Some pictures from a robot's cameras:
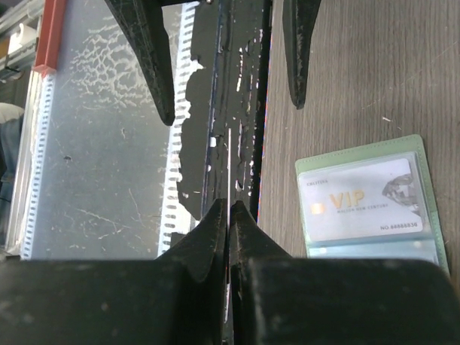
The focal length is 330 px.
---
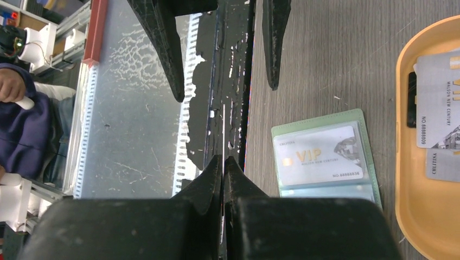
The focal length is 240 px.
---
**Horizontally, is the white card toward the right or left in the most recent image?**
right

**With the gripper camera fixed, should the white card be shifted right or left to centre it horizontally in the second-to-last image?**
left

